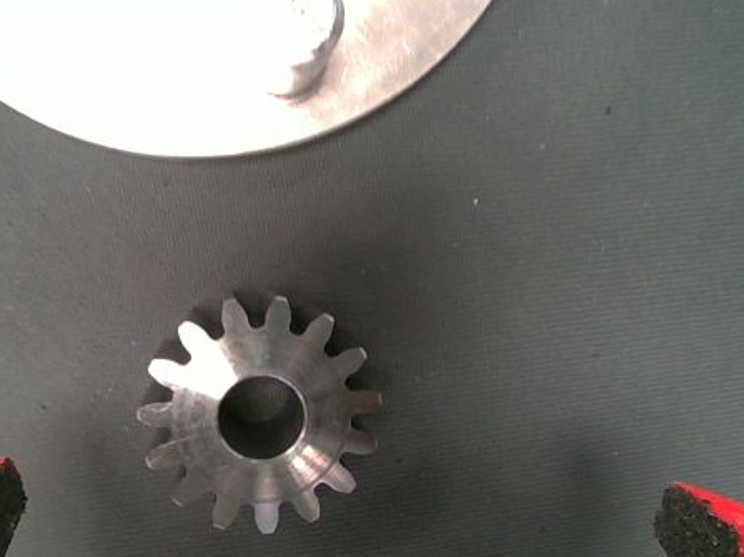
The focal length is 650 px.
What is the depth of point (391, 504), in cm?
14.1
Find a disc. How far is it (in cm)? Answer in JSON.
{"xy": [135, 42], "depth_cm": 11.8}
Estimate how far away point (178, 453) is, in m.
0.119
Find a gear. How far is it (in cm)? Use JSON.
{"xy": [258, 416], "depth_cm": 12.4}
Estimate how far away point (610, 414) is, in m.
0.143
